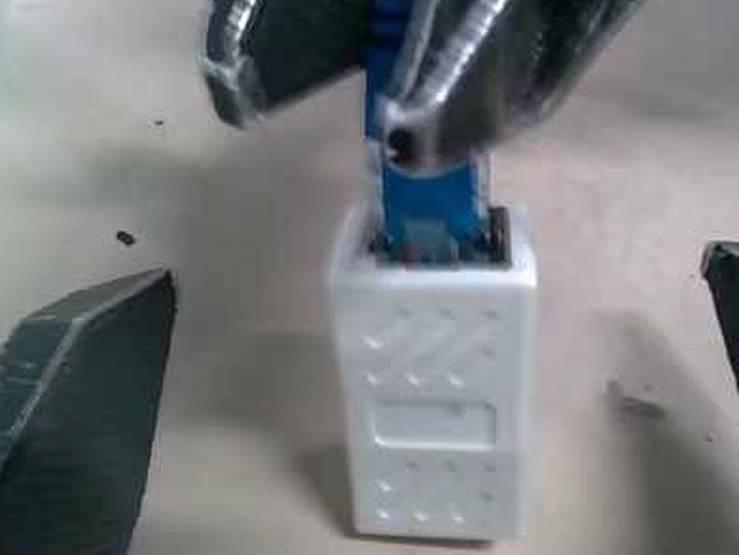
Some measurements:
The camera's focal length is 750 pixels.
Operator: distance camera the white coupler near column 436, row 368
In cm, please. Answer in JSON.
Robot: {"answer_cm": 8.1}
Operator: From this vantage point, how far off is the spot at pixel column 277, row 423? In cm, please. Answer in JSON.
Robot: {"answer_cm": 10.2}
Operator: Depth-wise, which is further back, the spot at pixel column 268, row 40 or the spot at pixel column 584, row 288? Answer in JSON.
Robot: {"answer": "spot at pixel column 584, row 288"}
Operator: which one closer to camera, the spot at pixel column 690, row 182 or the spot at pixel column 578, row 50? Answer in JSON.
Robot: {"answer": "spot at pixel column 578, row 50"}
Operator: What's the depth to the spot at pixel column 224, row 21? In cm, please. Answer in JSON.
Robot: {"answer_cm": 6.1}
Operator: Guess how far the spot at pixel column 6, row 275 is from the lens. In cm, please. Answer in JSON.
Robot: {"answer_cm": 12.2}
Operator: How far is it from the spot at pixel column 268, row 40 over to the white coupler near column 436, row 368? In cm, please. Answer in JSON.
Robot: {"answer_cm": 3.8}
